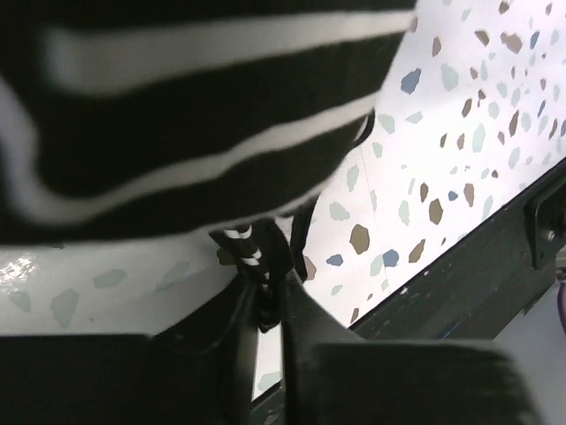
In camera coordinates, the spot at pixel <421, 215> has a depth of 0.228 m.
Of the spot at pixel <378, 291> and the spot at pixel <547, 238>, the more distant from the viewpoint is the spot at pixel <547, 238>.
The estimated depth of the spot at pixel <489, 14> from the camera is 0.231 m.
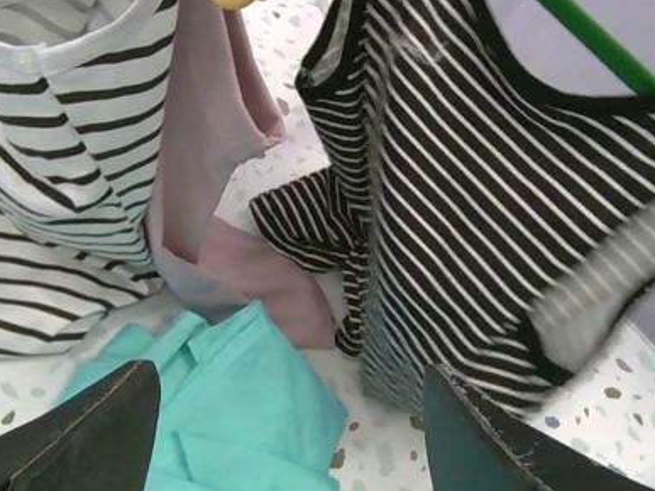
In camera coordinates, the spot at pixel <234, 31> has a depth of 0.292 m.
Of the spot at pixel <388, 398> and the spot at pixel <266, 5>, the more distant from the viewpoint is the spot at pixel <266, 5>.
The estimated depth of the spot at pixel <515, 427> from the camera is 0.102 m.
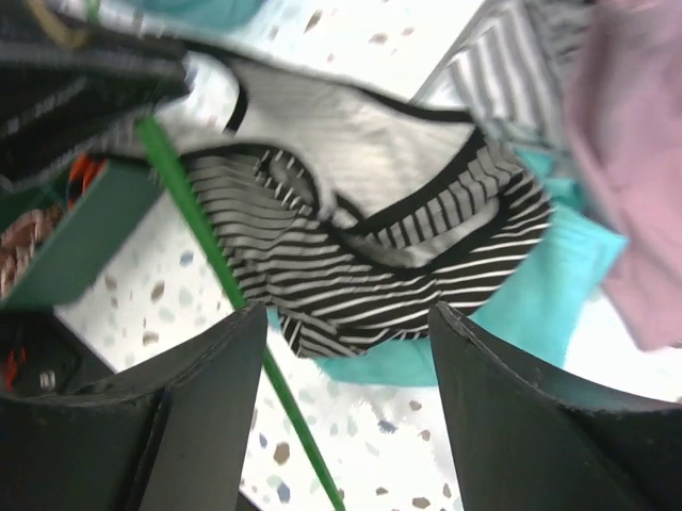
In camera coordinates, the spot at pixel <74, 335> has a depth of 0.442 m.
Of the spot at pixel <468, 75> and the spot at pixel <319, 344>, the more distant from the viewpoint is the spot at pixel <468, 75>.
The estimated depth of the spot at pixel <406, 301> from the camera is 0.273 m.
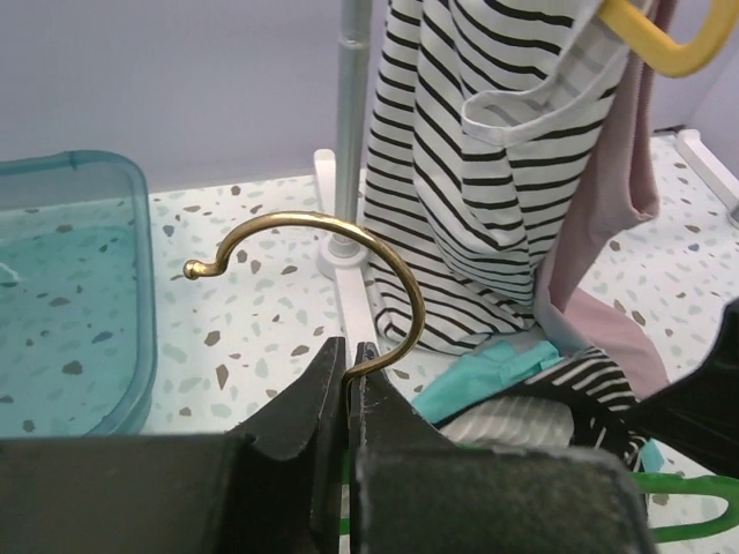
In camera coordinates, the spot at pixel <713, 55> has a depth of 0.171 m.
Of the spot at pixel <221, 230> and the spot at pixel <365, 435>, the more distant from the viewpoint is the spot at pixel <221, 230>.
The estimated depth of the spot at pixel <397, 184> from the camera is 0.494 m.
